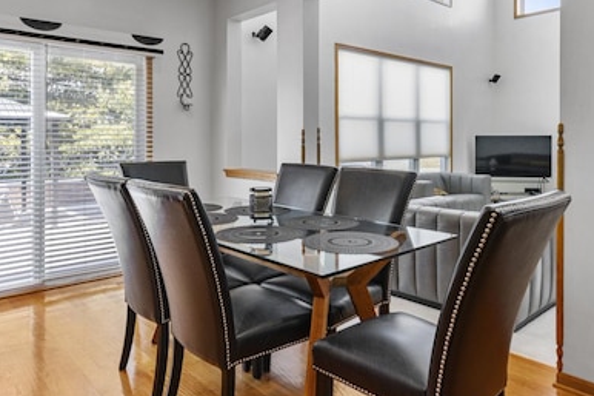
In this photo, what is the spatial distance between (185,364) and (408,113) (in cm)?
413

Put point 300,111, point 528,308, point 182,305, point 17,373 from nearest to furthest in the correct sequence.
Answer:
point 182,305 → point 17,373 → point 528,308 → point 300,111

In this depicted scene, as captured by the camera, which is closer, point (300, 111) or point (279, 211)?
point (279, 211)

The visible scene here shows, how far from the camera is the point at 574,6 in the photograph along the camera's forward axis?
2.11 m

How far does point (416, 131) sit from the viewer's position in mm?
5870

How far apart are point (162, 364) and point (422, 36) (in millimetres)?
5000

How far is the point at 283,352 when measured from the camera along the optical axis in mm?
2683

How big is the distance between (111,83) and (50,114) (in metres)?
0.54

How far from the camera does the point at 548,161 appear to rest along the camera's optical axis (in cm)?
643

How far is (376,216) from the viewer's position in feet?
8.14

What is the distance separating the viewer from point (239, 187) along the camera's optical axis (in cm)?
429

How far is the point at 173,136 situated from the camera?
423 cm

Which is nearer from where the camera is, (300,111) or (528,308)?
(528,308)

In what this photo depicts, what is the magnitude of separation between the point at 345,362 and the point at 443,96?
5317 millimetres

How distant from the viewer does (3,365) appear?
98.8 inches

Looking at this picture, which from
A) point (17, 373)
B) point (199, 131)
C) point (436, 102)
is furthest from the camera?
point (436, 102)

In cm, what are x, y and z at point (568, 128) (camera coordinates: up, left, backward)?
(33, -126, -219)

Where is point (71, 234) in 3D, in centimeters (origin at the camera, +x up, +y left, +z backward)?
(-28, 178, -376)

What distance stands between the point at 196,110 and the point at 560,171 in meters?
3.14

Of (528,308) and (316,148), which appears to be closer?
(528,308)

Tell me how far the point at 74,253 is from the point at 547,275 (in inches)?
136

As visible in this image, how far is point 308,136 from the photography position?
3.62m

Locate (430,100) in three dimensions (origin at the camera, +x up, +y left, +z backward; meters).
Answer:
(1.26, -1.71, -5.99)
